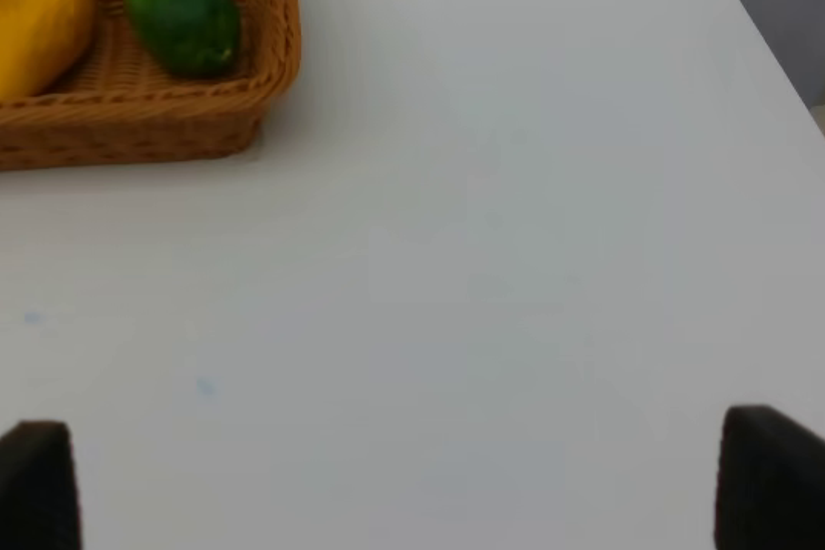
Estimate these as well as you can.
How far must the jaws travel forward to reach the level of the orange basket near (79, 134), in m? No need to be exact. Looks like 0.40 m.
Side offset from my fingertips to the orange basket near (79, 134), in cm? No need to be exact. Roughly 16 cm left.
